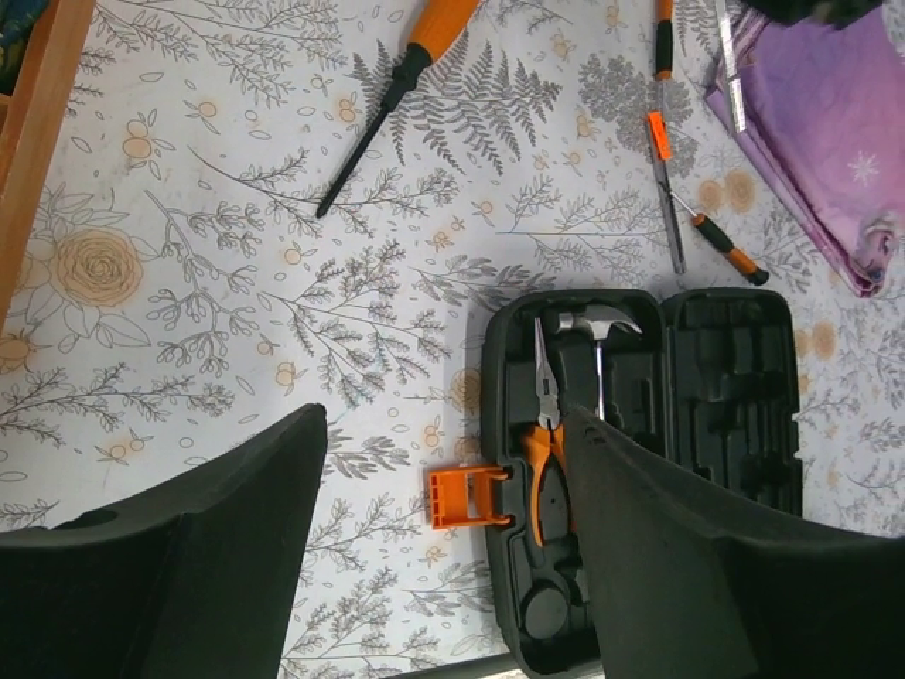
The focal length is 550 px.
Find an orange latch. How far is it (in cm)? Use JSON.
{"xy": [457, 508], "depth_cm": 35.0}
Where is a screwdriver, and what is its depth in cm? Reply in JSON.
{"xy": [711, 232], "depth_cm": 45.7}
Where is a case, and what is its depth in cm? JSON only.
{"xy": [702, 388], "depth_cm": 43.9}
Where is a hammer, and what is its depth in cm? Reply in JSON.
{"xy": [598, 317], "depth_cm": 38.2}
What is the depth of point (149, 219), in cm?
28.2
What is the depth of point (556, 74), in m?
0.400
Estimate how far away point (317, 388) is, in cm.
32.0
